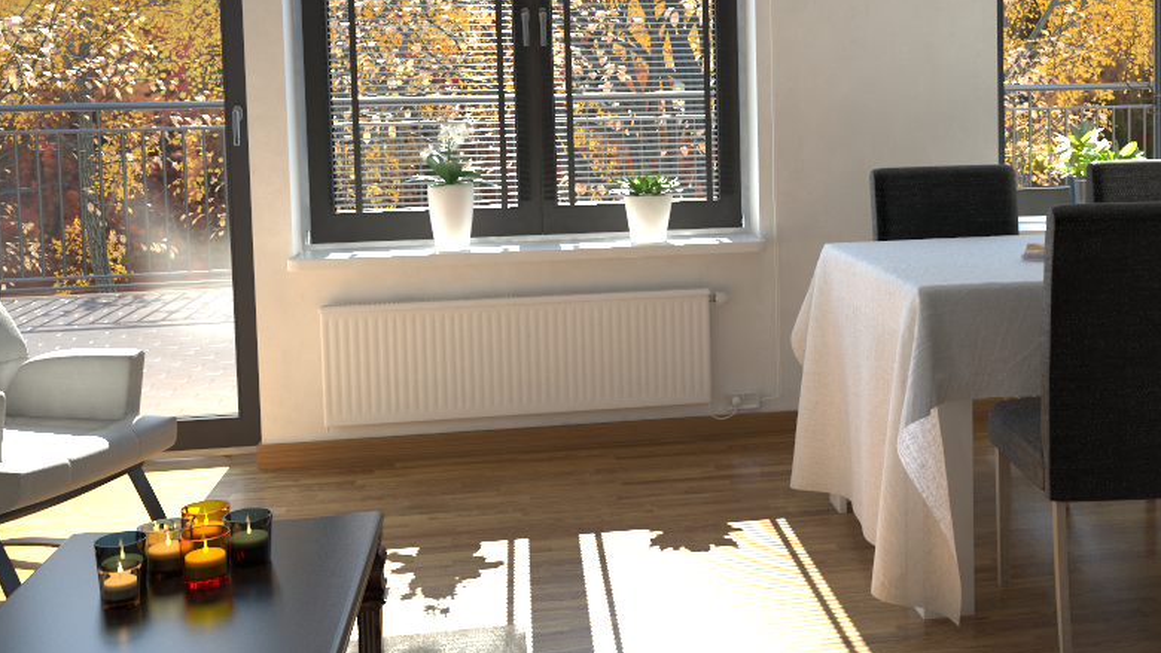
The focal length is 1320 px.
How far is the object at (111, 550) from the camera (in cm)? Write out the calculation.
Edge pixels: (140, 530), (140, 587)
Actual size ≈ 9.2 cm
Size in the image = 587 - 530 = 57 px
Depth = focal length · actual size / size in the image = 1320 · 9.2 / 57 = 213.1 cm
